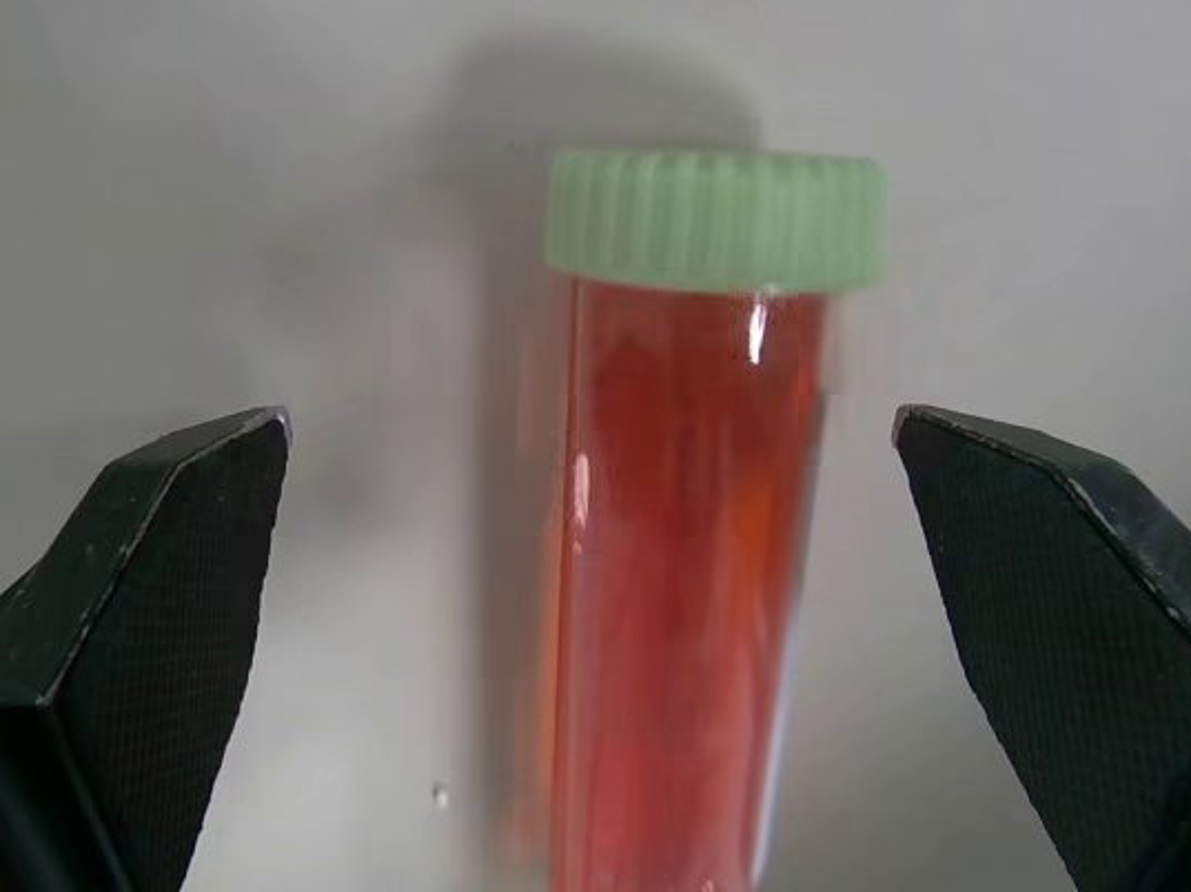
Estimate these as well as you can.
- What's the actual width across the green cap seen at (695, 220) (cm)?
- About 1.4 centimetres.
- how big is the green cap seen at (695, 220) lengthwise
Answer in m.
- 0.038 metres end to end.
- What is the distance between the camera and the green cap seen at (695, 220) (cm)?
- Close to 8.8 centimetres.
